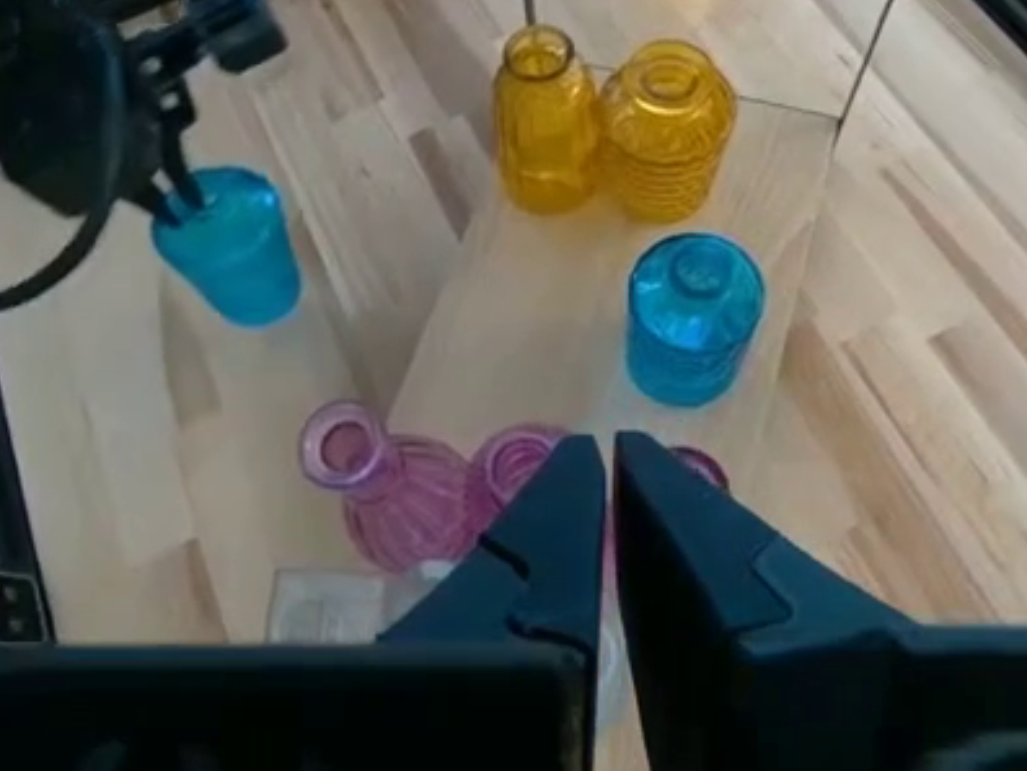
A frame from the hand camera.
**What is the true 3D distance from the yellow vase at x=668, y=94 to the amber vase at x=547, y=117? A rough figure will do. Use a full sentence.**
The Euclidean distance from the yellow vase at x=668, y=94 to the amber vase at x=547, y=117 measures 64 millimeters.

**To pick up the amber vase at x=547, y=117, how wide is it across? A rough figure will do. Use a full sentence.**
In reality, the amber vase at x=547, y=117 is 56 millimeters wide.

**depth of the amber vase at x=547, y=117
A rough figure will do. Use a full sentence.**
From the viewpoint of this photo, the amber vase at x=547, y=117 is 441 millimeters away.

